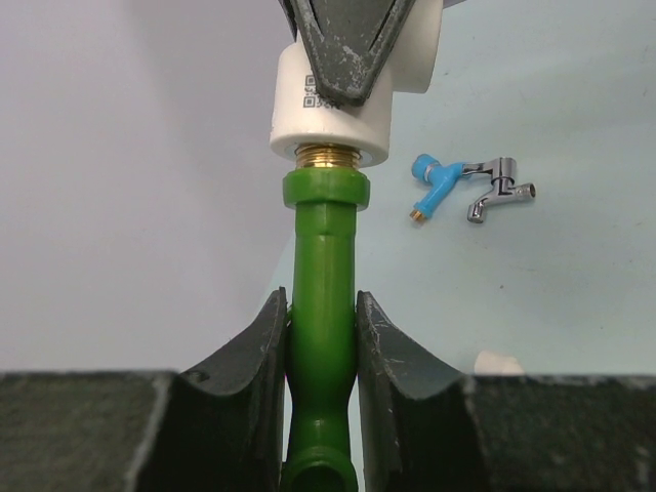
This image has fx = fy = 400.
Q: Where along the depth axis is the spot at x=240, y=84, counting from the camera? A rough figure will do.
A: About 28 inches
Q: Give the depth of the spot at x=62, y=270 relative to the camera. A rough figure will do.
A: About 23 inches
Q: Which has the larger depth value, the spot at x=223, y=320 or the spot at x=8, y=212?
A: The spot at x=223, y=320
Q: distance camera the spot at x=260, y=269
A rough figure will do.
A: About 31 inches
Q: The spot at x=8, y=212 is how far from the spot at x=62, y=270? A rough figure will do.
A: About 4 inches
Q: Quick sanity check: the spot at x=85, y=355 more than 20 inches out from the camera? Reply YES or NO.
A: YES
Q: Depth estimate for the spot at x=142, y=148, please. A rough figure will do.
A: About 24 inches
